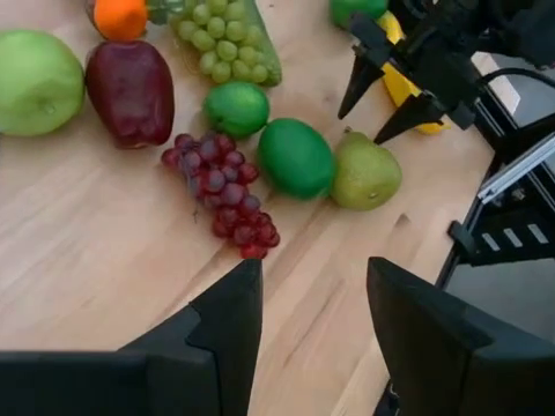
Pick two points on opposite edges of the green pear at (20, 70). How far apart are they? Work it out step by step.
True size ≈ 6.7 cm
Opposite edges: (20, 30), (20, 134)
Apparent size = 134 − 30 = 104 px
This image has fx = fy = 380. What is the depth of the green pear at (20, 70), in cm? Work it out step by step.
Distance from the camera = focal length × true size ÷ apparent size = 380 × 6.7 ÷ 104 = 24.5 cm
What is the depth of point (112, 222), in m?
0.30
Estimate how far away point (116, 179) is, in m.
0.31
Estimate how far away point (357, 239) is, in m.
0.42
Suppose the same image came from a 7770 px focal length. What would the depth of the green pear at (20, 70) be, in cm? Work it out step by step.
Distance from the camera = focal length × true size ÷ apparent size = 7770 × 6.7 ÷ 104 = 500.6 cm
